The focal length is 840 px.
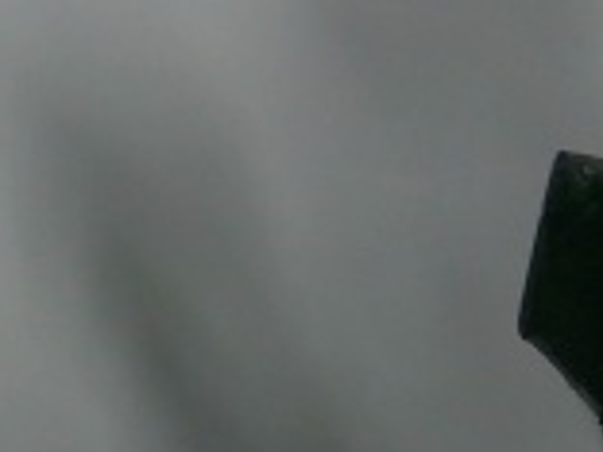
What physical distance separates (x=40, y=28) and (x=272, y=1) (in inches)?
1.64

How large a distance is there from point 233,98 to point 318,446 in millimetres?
65

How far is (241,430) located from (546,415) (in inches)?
2.11

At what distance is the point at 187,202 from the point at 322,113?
0.094 ft

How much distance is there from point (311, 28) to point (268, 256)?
4.1 centimetres

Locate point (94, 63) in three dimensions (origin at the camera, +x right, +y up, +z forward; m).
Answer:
(-0.037, 0.029, 0.146)

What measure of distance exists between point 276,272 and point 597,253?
0.075 meters

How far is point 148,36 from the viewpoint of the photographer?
0.147 m

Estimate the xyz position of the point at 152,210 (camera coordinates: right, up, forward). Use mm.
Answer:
(-27, 3, 151)

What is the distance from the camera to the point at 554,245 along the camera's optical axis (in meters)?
0.092

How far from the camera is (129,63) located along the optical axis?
0.147 meters

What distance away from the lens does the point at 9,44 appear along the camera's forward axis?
14.3cm

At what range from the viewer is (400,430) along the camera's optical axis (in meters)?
0.163

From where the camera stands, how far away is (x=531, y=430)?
166 millimetres

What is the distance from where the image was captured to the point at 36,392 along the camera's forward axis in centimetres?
15.2

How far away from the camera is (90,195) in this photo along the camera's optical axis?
149 millimetres

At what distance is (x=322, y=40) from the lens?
0.498ft

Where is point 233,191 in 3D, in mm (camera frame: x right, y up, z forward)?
(-12, 6, 153)
